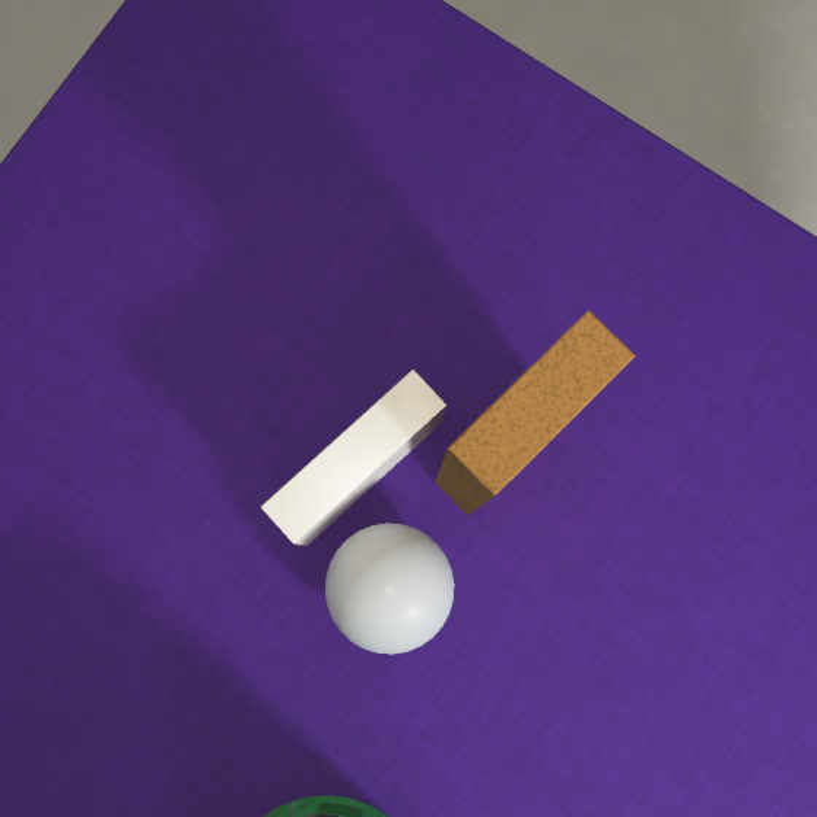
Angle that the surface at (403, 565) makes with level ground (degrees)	25
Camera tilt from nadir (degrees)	8
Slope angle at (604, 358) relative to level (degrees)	0
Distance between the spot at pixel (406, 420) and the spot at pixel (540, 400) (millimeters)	131
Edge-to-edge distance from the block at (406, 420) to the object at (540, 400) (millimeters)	21
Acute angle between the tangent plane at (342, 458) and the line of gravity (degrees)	90
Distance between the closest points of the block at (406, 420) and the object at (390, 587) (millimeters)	14
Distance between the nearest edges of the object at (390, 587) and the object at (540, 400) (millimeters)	24
